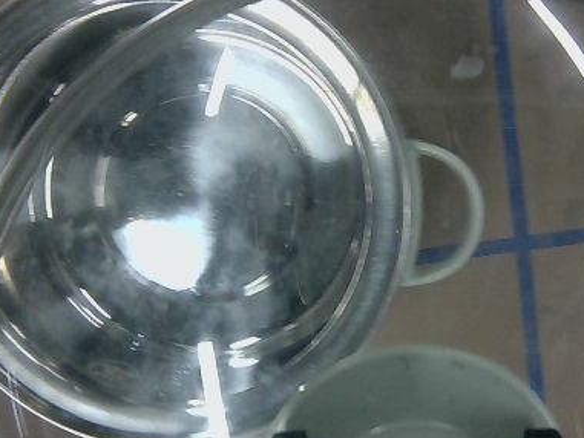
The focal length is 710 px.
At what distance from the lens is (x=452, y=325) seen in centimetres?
45.6

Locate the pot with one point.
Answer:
[157,225]

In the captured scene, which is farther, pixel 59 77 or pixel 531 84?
pixel 531 84

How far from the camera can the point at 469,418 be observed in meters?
0.158

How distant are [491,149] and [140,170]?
0.219 metres

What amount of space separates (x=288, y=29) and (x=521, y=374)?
278 millimetres

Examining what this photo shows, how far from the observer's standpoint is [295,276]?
0.347 metres

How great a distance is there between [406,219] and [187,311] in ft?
0.412

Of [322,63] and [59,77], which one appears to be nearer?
[322,63]

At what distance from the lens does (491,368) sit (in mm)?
165

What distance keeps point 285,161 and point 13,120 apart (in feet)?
0.421

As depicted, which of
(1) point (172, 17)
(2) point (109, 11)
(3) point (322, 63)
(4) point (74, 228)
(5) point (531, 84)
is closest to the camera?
(1) point (172, 17)

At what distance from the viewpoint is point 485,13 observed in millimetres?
430

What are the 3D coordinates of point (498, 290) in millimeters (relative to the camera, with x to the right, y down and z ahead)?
(134, 46, 450)

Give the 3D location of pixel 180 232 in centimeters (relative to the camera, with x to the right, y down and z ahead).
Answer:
(-5.4, 0.6, 35.4)

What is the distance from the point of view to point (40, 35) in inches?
13.06

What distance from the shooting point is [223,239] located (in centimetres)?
35.2

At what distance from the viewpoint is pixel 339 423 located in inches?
6.32
